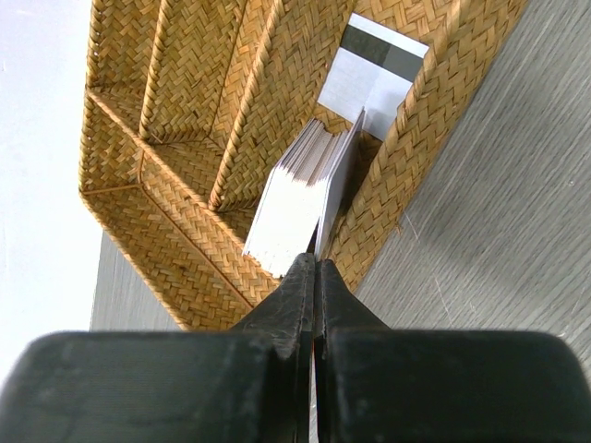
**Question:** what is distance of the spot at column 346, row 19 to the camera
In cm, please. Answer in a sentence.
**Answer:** The distance between the lens and the spot at column 346, row 19 is 22.8 cm.

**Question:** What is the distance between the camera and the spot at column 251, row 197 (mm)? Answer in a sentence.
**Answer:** The camera sees the spot at column 251, row 197 at a depth of 273 mm.

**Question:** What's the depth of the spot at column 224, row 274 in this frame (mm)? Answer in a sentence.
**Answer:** The spot at column 224, row 274 lies at roughly 356 mm from the camera.

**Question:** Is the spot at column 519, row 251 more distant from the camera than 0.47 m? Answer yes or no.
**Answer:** no

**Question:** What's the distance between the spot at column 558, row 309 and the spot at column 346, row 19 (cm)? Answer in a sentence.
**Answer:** The straight-line distance between the spot at column 558, row 309 and the spot at column 346, row 19 is 19.3 cm.

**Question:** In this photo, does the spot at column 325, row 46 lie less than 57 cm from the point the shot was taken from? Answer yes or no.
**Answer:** yes

